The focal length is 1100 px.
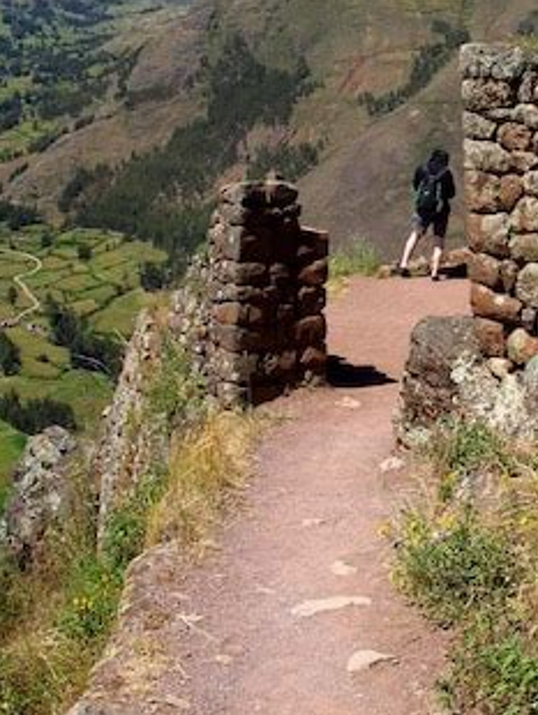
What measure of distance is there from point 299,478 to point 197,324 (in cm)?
398

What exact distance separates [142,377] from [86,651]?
8090 mm

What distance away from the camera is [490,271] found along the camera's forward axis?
396 inches

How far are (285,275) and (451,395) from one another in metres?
3.80

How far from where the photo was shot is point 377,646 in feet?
24.1

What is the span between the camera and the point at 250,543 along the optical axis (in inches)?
374

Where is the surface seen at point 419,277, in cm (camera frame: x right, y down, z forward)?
(280, -148, 2046)

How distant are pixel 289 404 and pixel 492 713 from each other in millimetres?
7667

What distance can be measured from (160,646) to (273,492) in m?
3.24

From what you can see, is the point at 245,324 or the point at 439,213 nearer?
the point at 245,324

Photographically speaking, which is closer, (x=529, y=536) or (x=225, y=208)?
(x=529, y=536)

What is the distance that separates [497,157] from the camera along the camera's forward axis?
31.9 feet

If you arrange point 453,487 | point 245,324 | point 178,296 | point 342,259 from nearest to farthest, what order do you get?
point 453,487, point 245,324, point 178,296, point 342,259

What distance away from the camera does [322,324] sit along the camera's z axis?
14.2m

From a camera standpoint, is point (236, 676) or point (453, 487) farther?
point (453, 487)

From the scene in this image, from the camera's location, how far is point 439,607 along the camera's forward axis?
7.26 metres

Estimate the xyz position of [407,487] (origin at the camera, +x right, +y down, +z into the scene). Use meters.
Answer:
(1.27, 1.18, 10.14)

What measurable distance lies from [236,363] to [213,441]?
2.01 metres

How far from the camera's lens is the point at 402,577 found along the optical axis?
797 cm

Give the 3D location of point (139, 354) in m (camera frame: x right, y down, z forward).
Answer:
(-1.97, -0.08, 17.35)

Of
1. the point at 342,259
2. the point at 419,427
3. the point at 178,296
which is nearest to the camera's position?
the point at 419,427

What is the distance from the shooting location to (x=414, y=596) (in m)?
7.75

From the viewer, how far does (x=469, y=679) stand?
20.6 ft
